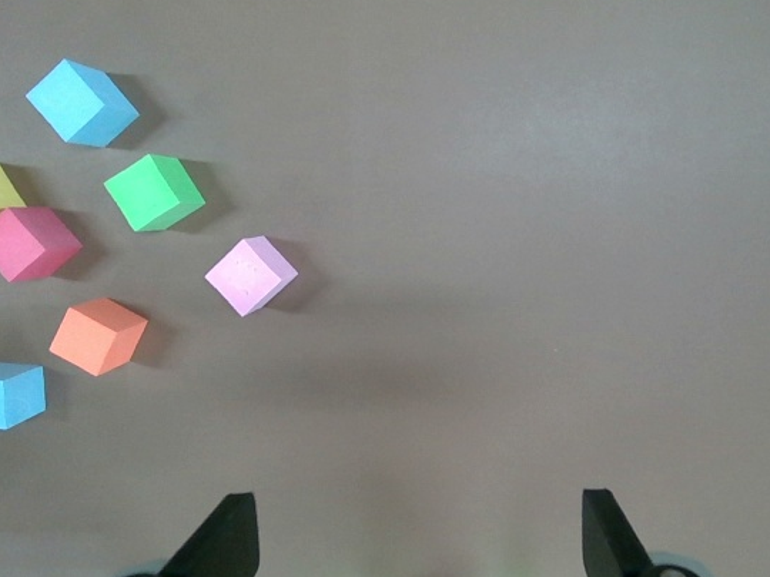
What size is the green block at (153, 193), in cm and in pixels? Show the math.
Actual size ≈ 8.1 cm
Opposite edges: (123, 213), (187, 172)
Size in the image = sqrt((187 - 123)^2 + (213 - 172)^2) = 76 px
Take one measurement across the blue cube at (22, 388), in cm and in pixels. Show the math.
Actual size ≈ 6.6 cm
Opposite edges: (22, 365), (22, 420)
Size in the image = 420 - 365 = 55 px
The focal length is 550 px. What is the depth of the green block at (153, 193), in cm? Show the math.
Distance from the camera = focal length * actual size / size in the image = 550 * 8.1 / 76 = 58.6 cm
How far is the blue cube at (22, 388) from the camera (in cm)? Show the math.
Distance from the camera = focal length * actual size / size in the image = 550 * 6.6 / 55 = 66.0 cm
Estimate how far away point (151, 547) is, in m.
0.724
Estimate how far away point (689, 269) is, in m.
0.631
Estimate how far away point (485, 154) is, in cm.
61.8
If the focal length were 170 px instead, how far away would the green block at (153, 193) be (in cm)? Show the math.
Distance from the camera = focal length * actual size / size in the image = 170 * 8.1 / 76 = 18.1 cm
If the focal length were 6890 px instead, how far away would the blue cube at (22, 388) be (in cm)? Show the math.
Distance from the camera = focal length * actual size / size in the image = 6890 * 6.6 / 55 = 826.8 cm
